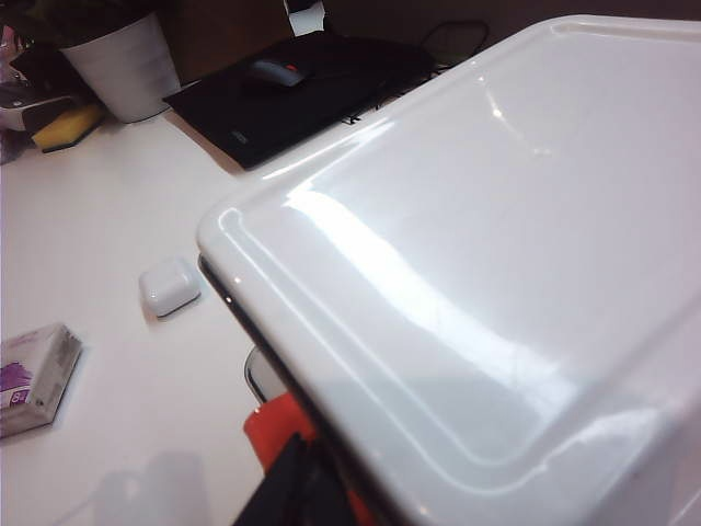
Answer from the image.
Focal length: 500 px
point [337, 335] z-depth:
110 mm
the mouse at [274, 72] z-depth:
657 mm
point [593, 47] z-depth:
187 mm
